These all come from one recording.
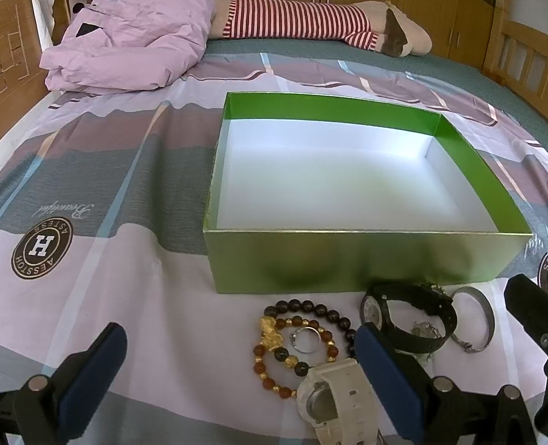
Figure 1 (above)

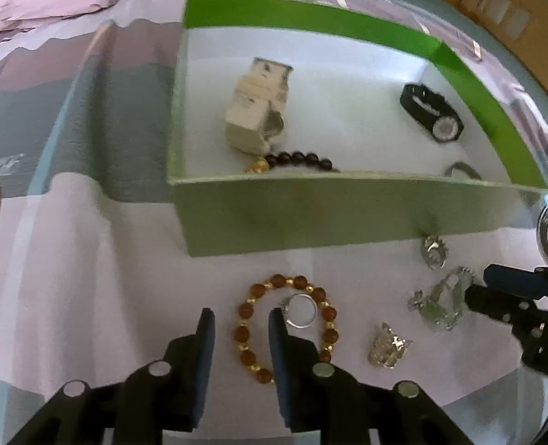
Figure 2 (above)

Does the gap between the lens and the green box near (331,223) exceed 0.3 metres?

No

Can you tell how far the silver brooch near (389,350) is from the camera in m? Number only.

0.144

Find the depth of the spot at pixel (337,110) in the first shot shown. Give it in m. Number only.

0.305

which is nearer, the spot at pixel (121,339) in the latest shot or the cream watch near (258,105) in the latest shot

spot at pixel (121,339) in the latest shot

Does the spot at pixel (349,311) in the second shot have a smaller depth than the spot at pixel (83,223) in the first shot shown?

Yes

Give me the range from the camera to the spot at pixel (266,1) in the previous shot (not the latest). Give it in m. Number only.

0.791

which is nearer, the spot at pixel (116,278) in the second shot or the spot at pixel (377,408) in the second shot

spot at pixel (377,408) in the second shot

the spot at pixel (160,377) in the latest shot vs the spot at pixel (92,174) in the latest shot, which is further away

spot at pixel (92,174) in the latest shot

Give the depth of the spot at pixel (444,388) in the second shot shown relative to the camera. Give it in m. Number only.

0.137

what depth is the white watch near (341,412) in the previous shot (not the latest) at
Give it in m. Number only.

0.106

